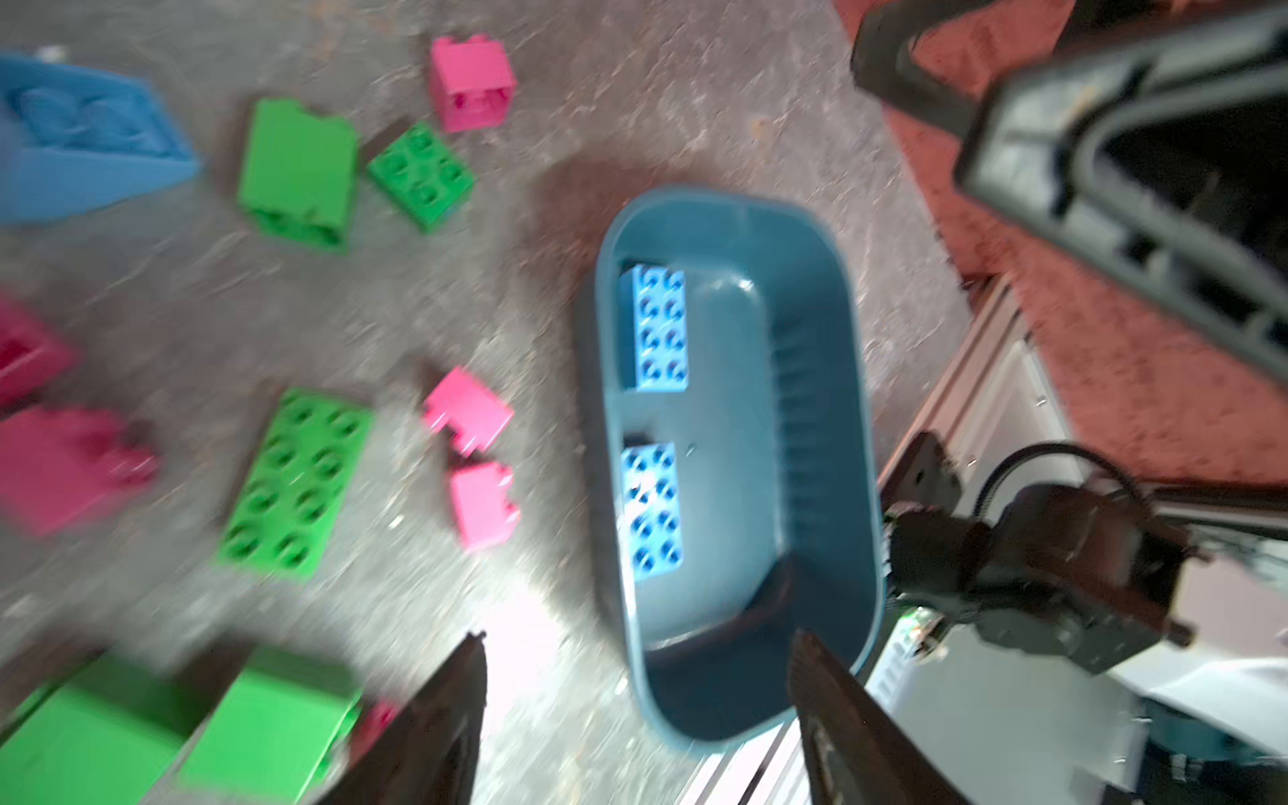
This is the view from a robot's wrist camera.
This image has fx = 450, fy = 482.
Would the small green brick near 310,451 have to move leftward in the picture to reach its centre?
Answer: no
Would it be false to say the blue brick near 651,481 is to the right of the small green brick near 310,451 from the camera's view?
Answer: no
